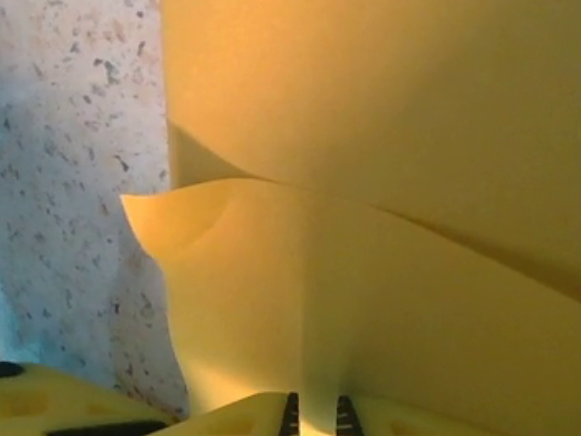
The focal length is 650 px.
**Is the distance from the camera to the surface at (472, 281) smaller than the distance from the camera to the surface at (146, 390)?**
Yes

**In this image, which is closer: the surface at (93, 233) or the surface at (243, 430)?**
The surface at (243, 430)

**How far off is the surface at (327, 395) from the surface at (462, 329) (centimetres)? Round it. Say it as you would aloud.**
Three centimetres

**What's the range from the camera to the surface at (449, 420) (centimetres)? Round it. Say it as you would aloud.**
Eight centimetres

**Estimate the true distance between the surface at (243, 430) and the surface at (146, 390). In centimetres, please. Round it. Say it as you would aloud.**
Six centimetres

**Depth to the surface at (327, 395), please. In centimetres, please. Round it. Say it as you would aloud.**
Nine centimetres

